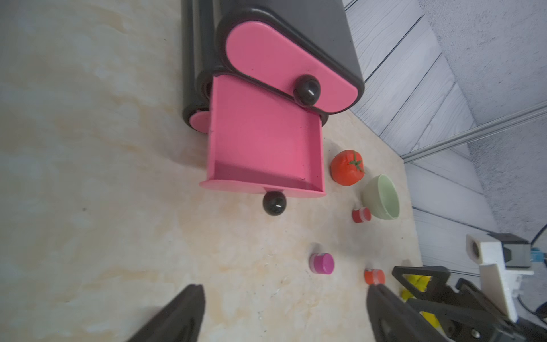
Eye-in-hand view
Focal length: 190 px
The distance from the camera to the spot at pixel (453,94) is 57.7 centimeters.
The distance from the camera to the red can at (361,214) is 46.9 centimeters.
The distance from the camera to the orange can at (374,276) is 42.5 centimeters.
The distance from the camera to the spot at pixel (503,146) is 63.5 centimeters.
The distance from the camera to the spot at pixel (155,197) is 22.2 centimeters.
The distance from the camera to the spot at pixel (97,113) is 20.7 centimeters.
